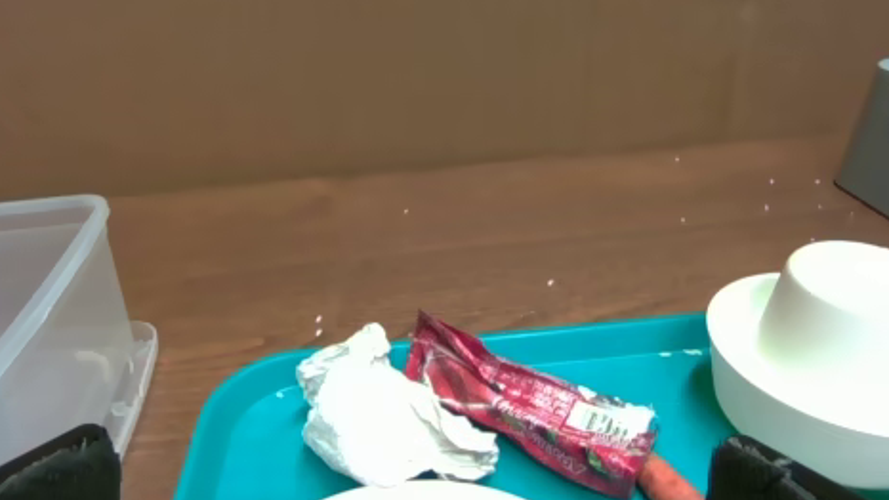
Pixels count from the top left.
fingertip distance (the tissue located at (382, 432)) ... 19.3 cm
end effector lateral offset to the red wrapper located at (580, 430) ... 7.9 cm to the right
